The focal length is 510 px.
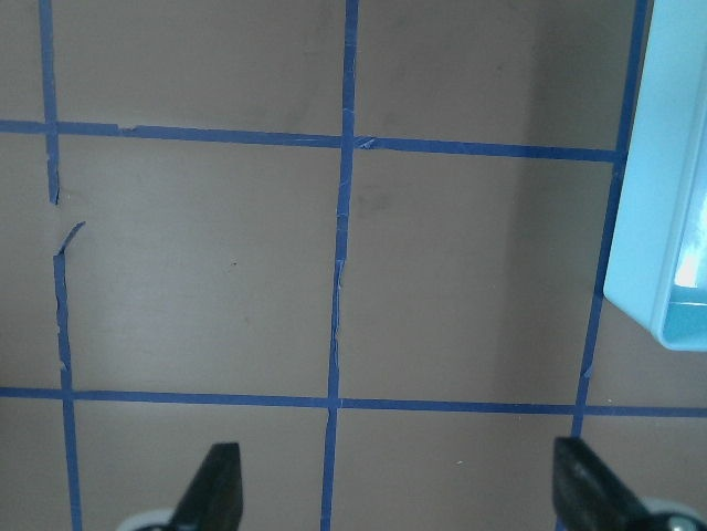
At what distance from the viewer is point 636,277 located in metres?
0.414

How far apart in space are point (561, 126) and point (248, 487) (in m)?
0.444

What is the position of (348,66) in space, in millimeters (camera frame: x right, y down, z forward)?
(-6, -163, 422)

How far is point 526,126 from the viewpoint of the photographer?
438 mm

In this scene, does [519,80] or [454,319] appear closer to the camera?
[519,80]

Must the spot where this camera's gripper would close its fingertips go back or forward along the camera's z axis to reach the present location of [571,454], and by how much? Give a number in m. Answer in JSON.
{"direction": "back", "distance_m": 0.026}

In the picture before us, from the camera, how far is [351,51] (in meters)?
0.420

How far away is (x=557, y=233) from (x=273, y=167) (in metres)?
0.257

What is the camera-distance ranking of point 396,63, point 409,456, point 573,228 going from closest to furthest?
1. point 396,63
2. point 573,228
3. point 409,456

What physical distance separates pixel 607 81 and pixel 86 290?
1.591 ft

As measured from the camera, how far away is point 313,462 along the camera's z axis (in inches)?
19.72

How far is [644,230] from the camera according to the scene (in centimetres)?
40.9

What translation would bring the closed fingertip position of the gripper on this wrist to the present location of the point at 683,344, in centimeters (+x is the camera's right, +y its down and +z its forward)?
(22.5, -0.1, 21.0)

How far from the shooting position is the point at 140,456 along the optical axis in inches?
19.42

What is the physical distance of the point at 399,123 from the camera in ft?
1.423

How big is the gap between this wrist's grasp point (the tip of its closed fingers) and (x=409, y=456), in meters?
0.368

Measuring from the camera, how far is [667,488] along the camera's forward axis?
521 millimetres

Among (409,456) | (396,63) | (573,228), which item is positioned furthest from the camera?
(409,456)

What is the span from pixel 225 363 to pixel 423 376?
185 millimetres

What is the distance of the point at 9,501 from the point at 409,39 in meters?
0.572

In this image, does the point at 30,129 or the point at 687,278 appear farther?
the point at 687,278

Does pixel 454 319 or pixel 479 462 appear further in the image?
pixel 479 462

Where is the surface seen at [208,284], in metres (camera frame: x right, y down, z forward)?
(-0.132, 0.017, 0.459)

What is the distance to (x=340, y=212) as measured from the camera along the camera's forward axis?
17.66 inches

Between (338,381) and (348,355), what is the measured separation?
0.027m

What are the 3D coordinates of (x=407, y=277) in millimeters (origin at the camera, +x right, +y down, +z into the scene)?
(46, 10, 463)

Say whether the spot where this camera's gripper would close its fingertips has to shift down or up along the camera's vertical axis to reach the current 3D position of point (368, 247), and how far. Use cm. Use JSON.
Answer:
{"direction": "up", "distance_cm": 7.4}
